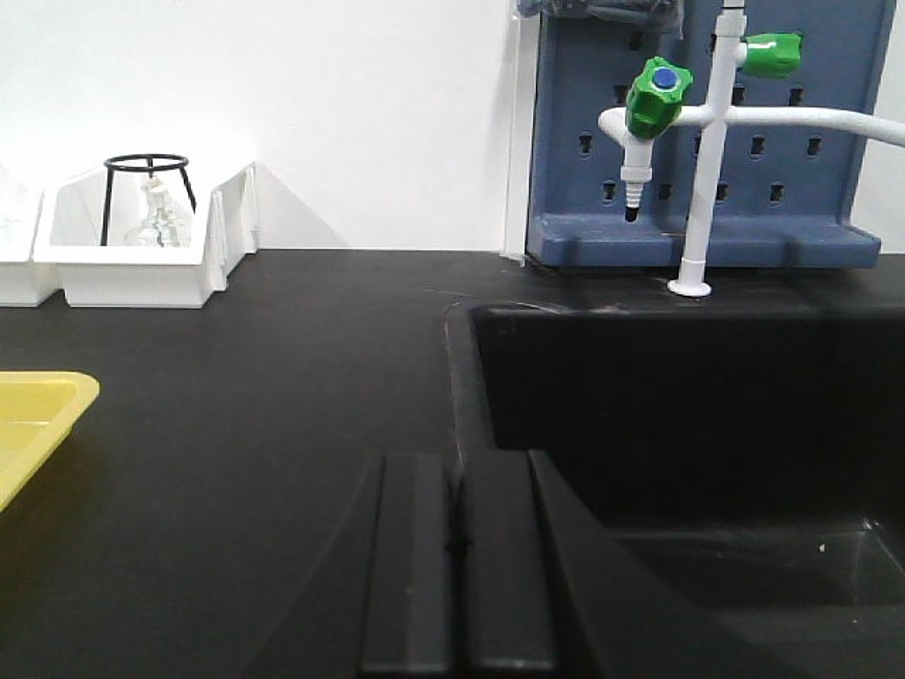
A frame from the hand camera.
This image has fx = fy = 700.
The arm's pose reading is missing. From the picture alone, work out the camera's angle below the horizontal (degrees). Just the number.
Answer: 23
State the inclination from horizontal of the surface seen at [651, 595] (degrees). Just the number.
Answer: 15
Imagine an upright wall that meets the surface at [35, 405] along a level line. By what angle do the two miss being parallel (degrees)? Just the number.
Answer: 9
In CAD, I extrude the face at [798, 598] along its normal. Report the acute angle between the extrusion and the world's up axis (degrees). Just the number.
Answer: 12
